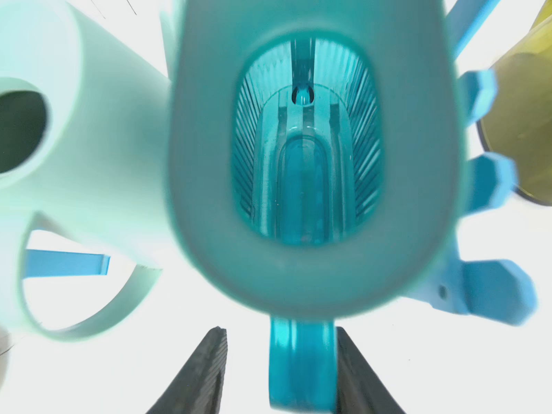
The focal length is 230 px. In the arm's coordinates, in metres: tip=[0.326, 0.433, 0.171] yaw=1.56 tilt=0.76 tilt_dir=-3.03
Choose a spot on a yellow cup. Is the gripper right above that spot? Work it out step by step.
Yellow cup: pixel (549, 124)
Where the gripper would land: (280, 339)
Error right in the image: about 0.219 m
Error up in the image: about 0.144 m
Image right, in the arm's axes = (cos(yaw), sin(yaw)) = (cos(1.56), sin(1.56)) = (0.011, 1.000)
Image up, in the arm's axes = (-sin(yaw), cos(yaw)) = (-1.000, 0.011)
Move = error right * image right + error up * image up = 0.219 * (0.011, 1.000) + 0.144 * (-1.000, 0.011) = (-0.142, 0.221) m
Target = tip + move = (0.326, 0.433) + (-0.142, 0.221) = (0.184, 0.654) m
Distance to move = sqrt((-0.142)^2 + 0.221^2) = 0.263 m
Lined up (within 0.02 m)? 0.263 >= 0.02, so no
